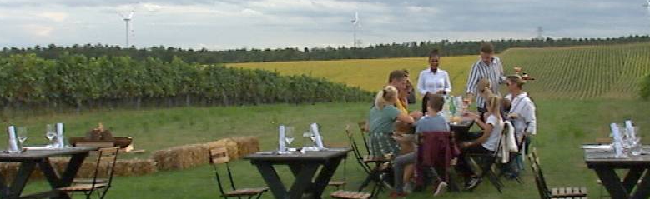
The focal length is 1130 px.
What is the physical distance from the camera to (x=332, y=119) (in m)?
23.0

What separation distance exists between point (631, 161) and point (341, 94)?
4060 centimetres

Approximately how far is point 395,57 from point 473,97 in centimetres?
5356

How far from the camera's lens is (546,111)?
25252mm

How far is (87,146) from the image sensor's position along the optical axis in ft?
32.2

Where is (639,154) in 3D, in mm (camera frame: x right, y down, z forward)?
(2195, 384, 7849)

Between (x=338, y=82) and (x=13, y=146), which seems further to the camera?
(x=338, y=82)

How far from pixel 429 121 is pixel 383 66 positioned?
4771 centimetres

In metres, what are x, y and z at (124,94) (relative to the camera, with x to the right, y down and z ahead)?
(-6.18, -0.15, 34.87)

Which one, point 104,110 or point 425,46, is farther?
point 425,46

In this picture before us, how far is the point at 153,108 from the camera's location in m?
37.2

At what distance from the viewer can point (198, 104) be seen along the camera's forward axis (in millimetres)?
40946

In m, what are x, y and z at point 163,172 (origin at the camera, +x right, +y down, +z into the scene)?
(-1.93, 0.88, 13.42)

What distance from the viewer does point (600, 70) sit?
56442mm

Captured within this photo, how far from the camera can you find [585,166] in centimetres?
1298

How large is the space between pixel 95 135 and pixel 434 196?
508 cm

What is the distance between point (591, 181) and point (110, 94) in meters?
23.9

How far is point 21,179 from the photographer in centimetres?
882

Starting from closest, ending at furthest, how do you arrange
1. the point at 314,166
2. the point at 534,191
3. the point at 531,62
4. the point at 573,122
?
the point at 314,166, the point at 534,191, the point at 573,122, the point at 531,62

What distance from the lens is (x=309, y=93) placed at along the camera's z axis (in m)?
46.9

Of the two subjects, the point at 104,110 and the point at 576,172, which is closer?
the point at 576,172

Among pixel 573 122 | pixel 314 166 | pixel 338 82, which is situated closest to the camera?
pixel 314 166

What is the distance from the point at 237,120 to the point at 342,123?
2.53 m
